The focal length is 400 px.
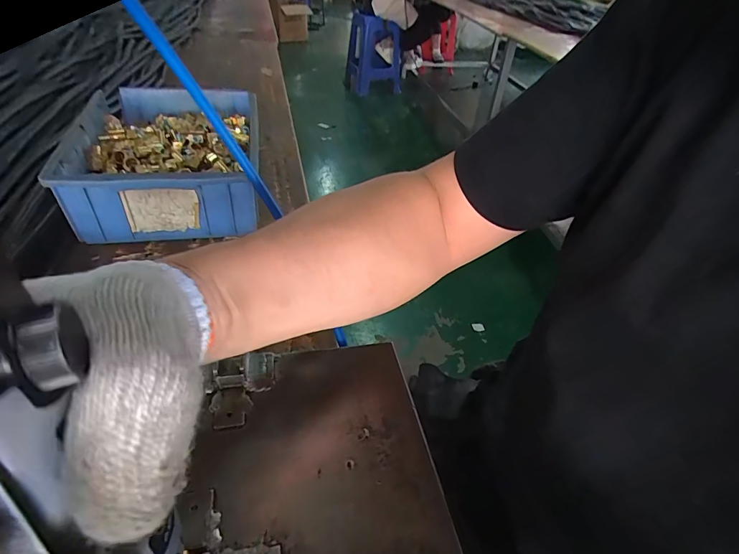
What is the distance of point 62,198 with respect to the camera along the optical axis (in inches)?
15.50

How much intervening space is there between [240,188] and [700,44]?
37.9 centimetres

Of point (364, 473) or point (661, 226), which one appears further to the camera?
point (364, 473)

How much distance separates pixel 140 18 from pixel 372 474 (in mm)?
307

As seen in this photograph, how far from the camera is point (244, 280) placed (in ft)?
0.67

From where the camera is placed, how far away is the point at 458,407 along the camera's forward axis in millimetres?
499

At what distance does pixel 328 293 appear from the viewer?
0.802 ft

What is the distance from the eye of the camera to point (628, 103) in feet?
0.72

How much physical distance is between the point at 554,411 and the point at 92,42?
3.640 feet

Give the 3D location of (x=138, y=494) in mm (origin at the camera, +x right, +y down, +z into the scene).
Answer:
(-50, 47, 88)

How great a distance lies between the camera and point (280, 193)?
0.57 meters

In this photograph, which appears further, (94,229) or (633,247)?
(94,229)

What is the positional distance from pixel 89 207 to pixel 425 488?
404mm

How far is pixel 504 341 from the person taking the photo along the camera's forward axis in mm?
1406

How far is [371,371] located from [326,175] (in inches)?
80.11

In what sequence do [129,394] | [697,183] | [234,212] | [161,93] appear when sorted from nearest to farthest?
[129,394] < [697,183] < [234,212] < [161,93]

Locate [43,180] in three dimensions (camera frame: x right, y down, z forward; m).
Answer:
(-0.304, -0.090, 0.377)

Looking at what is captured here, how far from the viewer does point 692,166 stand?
188mm

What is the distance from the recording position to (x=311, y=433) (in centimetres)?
28.9

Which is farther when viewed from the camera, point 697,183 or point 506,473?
point 506,473

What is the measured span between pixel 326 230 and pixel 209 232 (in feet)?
0.90

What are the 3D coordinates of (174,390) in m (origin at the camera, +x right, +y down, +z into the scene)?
(-0.046, 0.027, 0.095)

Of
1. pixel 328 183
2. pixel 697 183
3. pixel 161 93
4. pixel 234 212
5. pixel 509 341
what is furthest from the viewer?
pixel 328 183
